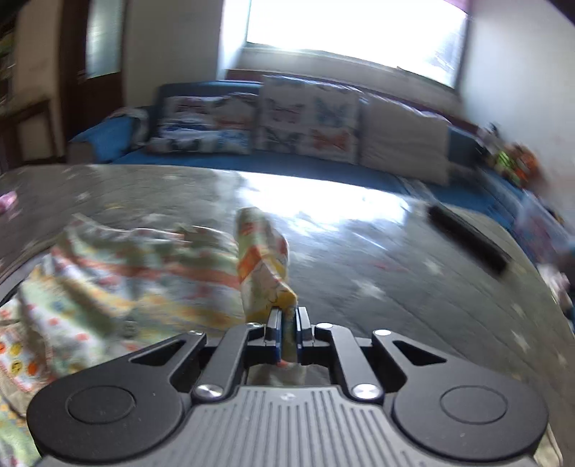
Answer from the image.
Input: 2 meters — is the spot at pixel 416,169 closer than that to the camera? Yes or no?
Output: yes
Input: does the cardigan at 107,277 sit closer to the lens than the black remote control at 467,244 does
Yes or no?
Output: yes
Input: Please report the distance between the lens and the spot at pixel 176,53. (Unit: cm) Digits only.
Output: 136
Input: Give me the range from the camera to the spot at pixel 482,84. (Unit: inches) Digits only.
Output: 59
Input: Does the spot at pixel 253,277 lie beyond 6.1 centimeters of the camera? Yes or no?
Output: yes
